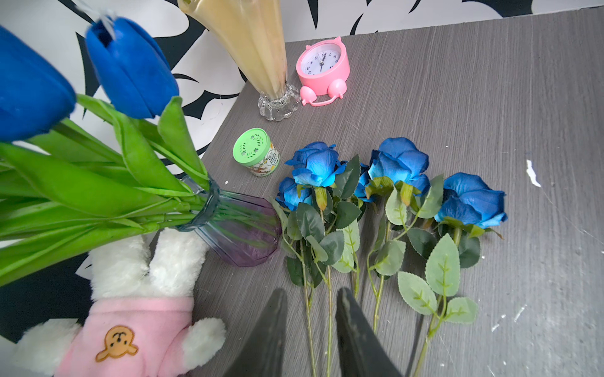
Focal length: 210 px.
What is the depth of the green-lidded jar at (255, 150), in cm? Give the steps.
True span ~ 8.3 cm
Endpoints: (239, 137), (276, 166)
Apparent span = sqrt((276 - 239)**2 + (166 - 137)**2) = 47 px
Distance from the camera = focal length * true span / apparent span = 210 * 8.3 / 47 = 37.1 cm
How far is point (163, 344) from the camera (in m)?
0.251
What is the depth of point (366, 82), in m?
0.409
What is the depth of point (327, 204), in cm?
26.3
